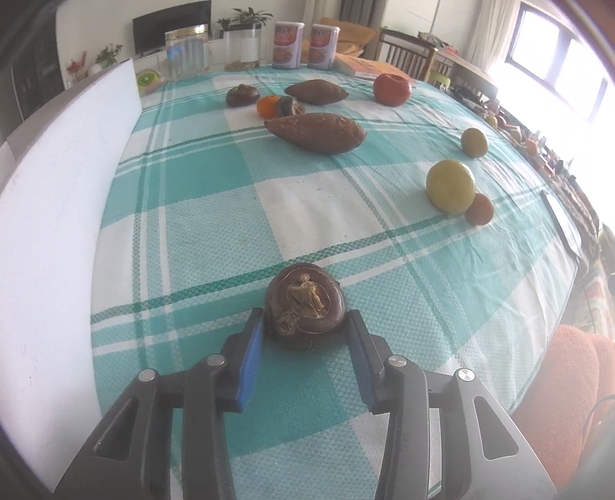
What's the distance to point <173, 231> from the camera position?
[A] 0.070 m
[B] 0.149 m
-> B
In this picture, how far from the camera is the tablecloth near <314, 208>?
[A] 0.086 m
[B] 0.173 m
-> B
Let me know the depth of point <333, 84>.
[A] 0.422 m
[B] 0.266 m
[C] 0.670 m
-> B
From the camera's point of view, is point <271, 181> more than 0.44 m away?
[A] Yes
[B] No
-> B
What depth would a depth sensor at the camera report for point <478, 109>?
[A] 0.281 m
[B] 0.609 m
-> B
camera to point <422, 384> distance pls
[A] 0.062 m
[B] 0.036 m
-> A
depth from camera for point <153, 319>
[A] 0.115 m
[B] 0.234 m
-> A
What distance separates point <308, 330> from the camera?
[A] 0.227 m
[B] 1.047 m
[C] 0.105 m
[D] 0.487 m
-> C
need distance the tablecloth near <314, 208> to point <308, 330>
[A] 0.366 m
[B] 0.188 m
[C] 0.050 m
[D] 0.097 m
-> D
